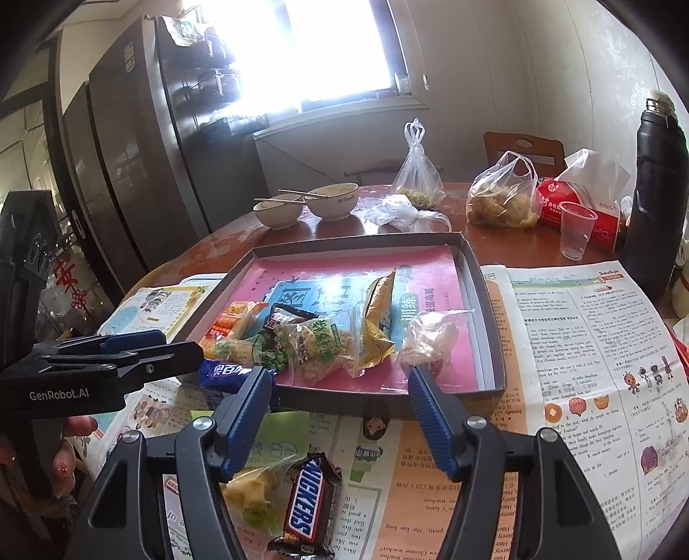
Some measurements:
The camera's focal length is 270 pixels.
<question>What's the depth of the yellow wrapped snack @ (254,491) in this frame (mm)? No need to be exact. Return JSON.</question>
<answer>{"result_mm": 122}</answer>
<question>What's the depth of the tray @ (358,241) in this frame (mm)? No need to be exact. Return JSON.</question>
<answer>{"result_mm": 349}</answer>
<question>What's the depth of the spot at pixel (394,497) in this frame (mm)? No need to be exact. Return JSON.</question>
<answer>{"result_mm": 134}</answer>
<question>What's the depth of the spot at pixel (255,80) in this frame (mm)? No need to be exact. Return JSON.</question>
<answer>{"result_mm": 1021}</answer>
